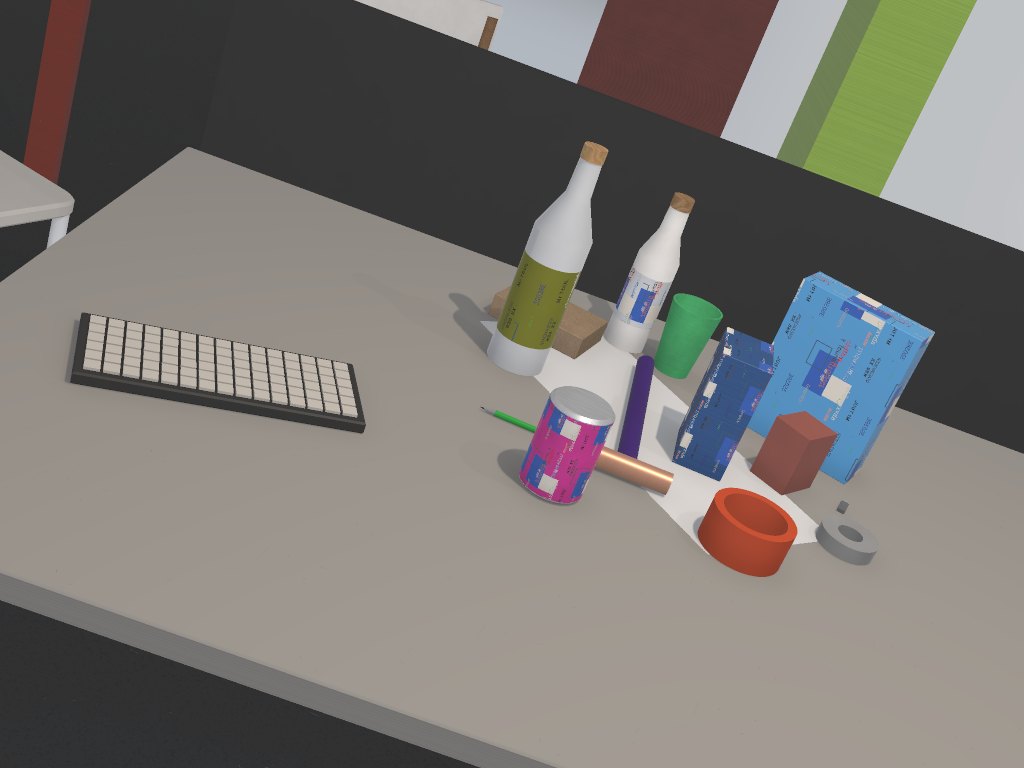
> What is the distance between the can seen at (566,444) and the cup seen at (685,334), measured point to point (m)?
0.46 meters
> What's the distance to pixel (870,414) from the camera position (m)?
1.60 meters
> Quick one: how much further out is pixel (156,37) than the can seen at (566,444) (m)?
3.54 meters
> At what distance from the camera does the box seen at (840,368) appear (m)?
1.61 meters
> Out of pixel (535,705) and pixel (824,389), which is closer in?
pixel (535,705)
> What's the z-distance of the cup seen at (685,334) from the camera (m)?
1.72 meters
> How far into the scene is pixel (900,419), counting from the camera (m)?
1.91 meters
